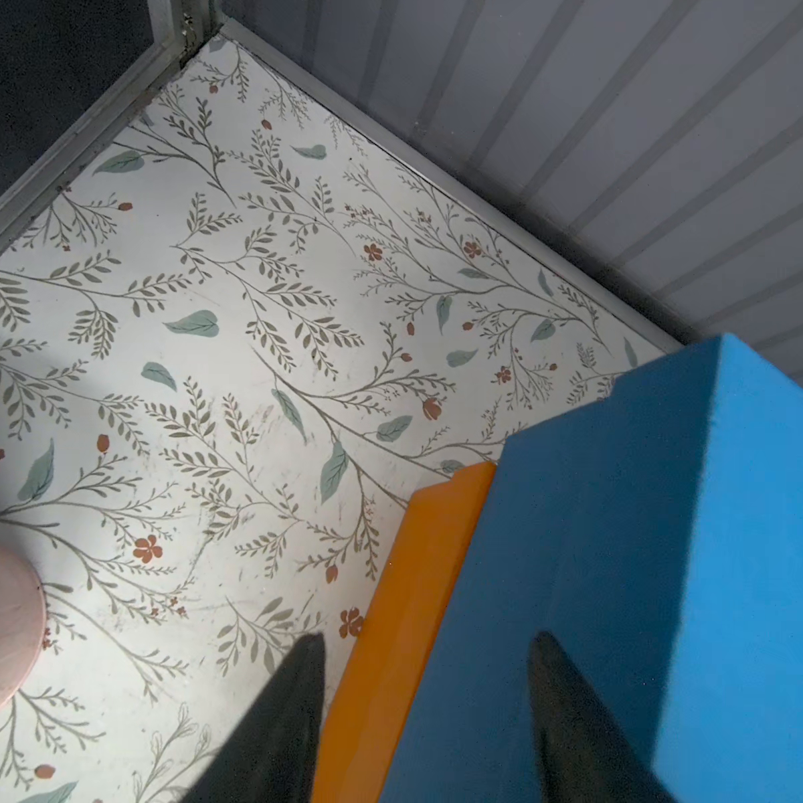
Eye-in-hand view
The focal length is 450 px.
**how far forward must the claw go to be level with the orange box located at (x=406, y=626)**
That'd be 8.5 cm.

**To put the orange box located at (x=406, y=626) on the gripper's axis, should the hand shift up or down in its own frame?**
You'd move down.

